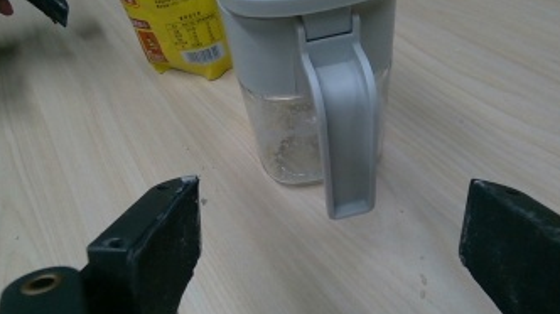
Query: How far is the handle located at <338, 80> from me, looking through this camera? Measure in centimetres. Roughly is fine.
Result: That's 13 cm.
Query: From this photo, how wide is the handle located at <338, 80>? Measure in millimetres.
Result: 22 mm, roughly.
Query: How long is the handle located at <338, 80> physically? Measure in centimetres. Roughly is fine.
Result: Probably 8 cm.
